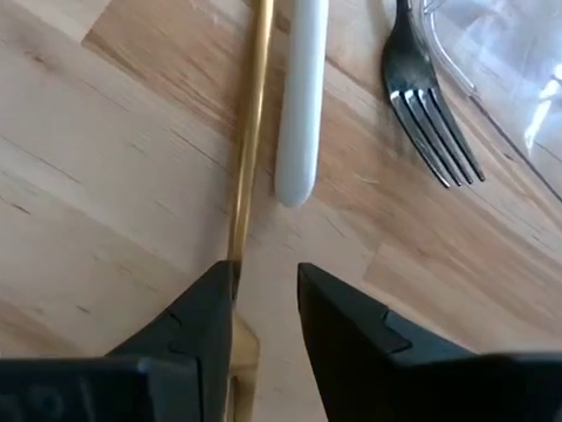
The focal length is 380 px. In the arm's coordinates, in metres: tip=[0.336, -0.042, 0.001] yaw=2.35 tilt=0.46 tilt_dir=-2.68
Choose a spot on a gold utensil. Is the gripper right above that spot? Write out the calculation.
Gold utensil: at (252, 140)
Spot straight below the gripper: (259, 270)
Error right in the image ≈ -0.003 m
Error up in the image ≈ 0.042 m
Image right, in the arm's axes = (cos(yaw), sin(yaw)) = (cos(2.35), sin(2.35)) = (-0.703, 0.711)
Image up, in the arm's axes = (-sin(yaw), cos(yaw)) = (-0.711, -0.703)
Move = error right × image right + error up × image up = -0.003 × (-0.703, 0.711) + 0.042 × (-0.711, -0.703) = (-0.028, -0.032) m
Goal = tip + move = (0.336, -0.042) + (-0.028, -0.032) = (0.308, -0.074) m
Length of the move = √((-0.028)² + (-0.032)²) = 0.043 m
Lined up (within 0.02 m)? 0.043 ≥ 0.02, so no
